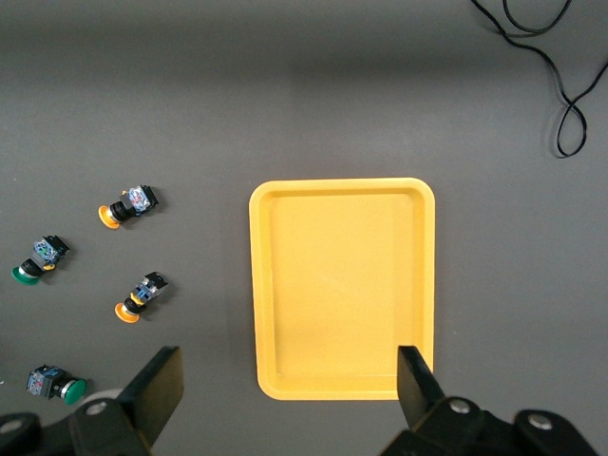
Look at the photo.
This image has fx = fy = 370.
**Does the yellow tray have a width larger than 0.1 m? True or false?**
True.

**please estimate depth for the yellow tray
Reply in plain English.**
0.571 m from the camera.

